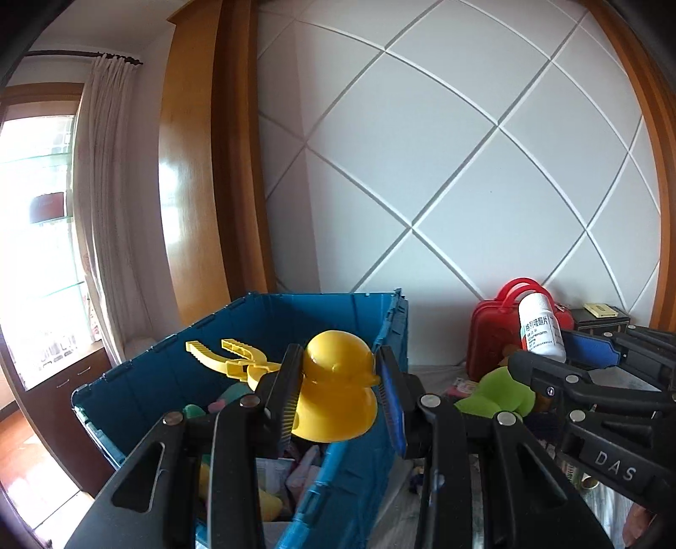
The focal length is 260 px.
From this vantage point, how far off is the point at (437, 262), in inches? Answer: 27.8
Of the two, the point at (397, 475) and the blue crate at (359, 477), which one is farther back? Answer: point at (397, 475)
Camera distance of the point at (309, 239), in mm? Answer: 805
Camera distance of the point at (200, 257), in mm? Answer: 765
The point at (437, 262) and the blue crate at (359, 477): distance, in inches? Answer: 25.2
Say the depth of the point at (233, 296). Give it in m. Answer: 0.778
